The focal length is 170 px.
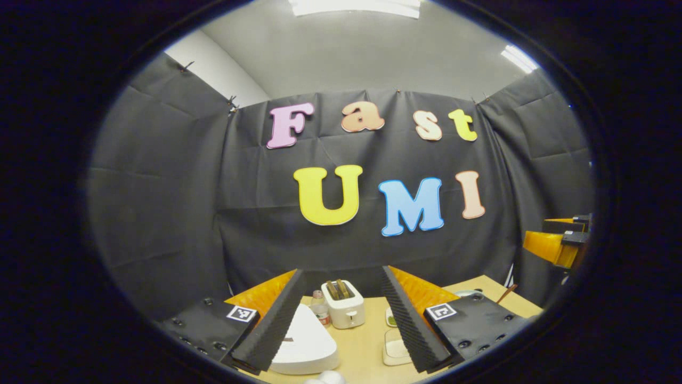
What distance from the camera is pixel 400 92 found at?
964 millimetres

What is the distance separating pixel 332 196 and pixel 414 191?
1.473ft

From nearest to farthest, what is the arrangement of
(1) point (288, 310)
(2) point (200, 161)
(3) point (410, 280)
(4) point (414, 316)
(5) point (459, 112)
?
(4) point (414, 316), (1) point (288, 310), (3) point (410, 280), (2) point (200, 161), (5) point (459, 112)

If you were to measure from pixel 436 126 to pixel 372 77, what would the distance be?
175.4 centimetres

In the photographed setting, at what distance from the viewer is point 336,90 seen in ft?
3.382

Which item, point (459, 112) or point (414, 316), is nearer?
point (414, 316)

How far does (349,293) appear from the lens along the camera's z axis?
59.0cm

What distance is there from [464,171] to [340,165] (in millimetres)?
766

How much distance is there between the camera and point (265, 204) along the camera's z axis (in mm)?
895

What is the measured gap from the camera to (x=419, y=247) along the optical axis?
2.718 feet

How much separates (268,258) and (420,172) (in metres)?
1.033

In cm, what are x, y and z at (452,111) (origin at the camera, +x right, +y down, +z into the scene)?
(82.1, -69.6, 91.3)

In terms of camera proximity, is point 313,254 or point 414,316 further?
point 313,254

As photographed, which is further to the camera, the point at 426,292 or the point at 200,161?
the point at 200,161

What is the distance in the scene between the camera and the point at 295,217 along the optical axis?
879 millimetres

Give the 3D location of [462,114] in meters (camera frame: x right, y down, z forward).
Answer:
(0.902, -0.669, 0.891)

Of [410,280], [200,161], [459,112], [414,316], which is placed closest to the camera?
[414,316]

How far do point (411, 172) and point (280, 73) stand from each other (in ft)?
8.680

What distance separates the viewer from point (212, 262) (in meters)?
0.704

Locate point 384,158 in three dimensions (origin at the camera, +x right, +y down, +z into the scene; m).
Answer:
(0.240, -0.229, 0.907)

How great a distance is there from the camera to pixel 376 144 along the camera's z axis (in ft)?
3.028

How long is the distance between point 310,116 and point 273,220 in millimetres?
768

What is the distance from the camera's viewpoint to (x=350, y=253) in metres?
0.860
